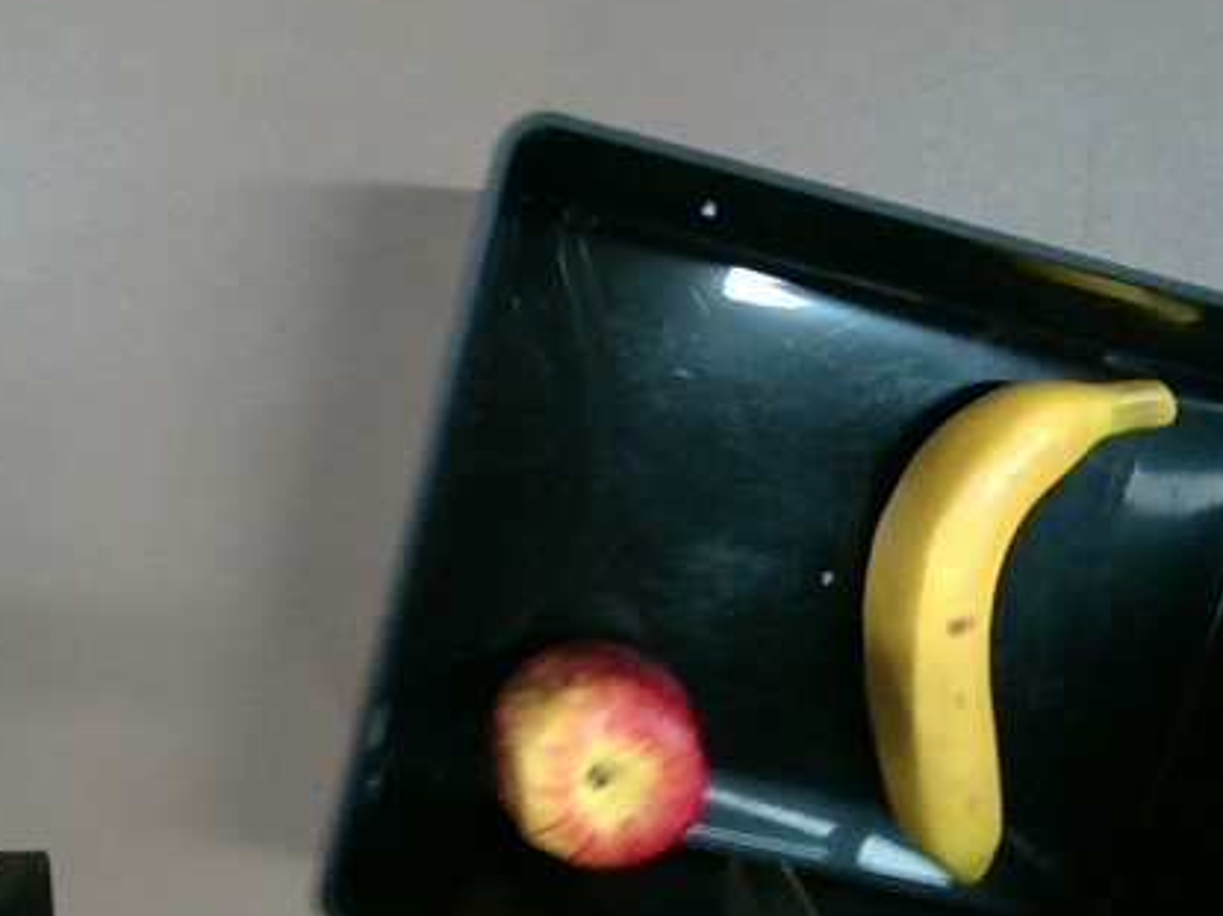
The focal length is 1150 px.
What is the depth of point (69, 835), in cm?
43.0
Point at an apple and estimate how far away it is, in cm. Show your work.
Location: (599, 755)
Edges: (572, 643), (623, 870)
Apparent size = √((623 − 572)² + (870 − 643)²) = 233 px
True size ≈ 7.5 cm
Depth = focal length × true size / apparent size = 1150 × 7.5 / 233 = 37.0 cm
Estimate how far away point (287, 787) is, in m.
0.43
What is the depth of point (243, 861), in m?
0.43
